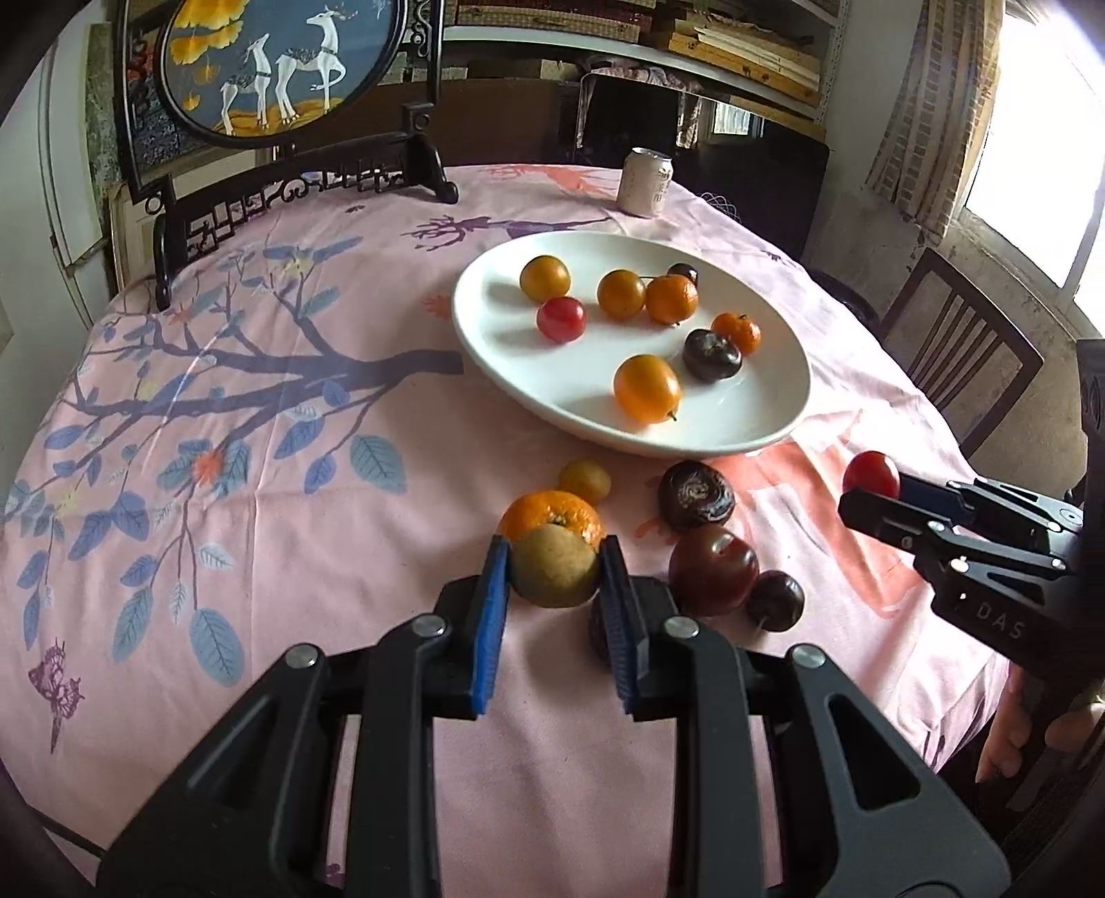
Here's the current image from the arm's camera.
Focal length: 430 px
<question>For a two-finger grasp, how wide is the smooth orange fruit at (646,385)?</question>
<answer>3.6 cm.</answer>
<question>closer to camera: the white plate or the dark wrinkled fruit at (696,497)?</question>
<answer>The dark wrinkled fruit.</answer>
